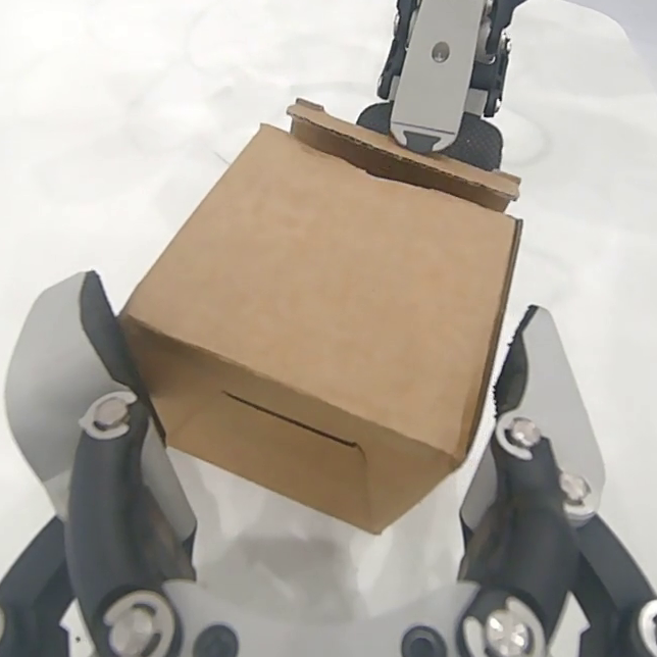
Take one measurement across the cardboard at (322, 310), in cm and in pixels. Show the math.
Actual span ≈ 7.9 cm
Edge pixels: (163, 253), (490, 371)
Span in pixels = √((490 - 163)² + (371 - 253)²) = 348 px
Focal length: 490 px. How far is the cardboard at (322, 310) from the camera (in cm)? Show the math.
Depth = focal length × actual span / span in pixels = 490 × 7.9 / 348 = 11.1 cm
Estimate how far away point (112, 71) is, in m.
0.28
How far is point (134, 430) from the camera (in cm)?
8.4
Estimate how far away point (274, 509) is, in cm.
15.8
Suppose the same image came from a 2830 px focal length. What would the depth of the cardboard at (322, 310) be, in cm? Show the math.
Depth = focal length × actual span / span in pixels = 2830 × 7.9 / 348 = 64.2 cm
